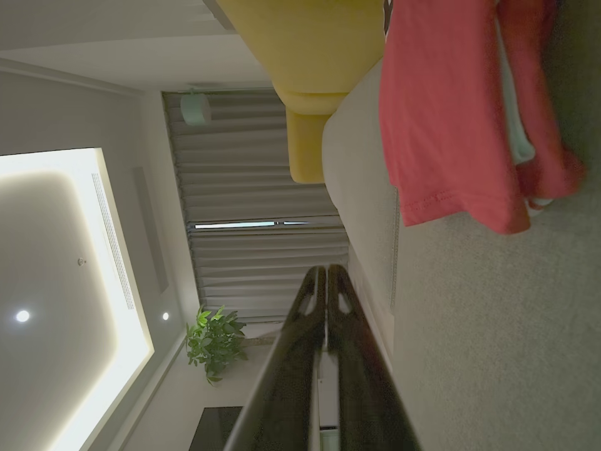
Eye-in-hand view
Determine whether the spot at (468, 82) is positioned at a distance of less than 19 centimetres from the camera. yes
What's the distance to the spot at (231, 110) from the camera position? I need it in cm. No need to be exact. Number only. 358
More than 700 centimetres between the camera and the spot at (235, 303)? no
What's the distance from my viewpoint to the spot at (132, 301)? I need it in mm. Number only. 3311
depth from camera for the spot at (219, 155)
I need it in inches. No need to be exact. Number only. 146
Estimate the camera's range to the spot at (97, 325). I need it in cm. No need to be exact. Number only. 293
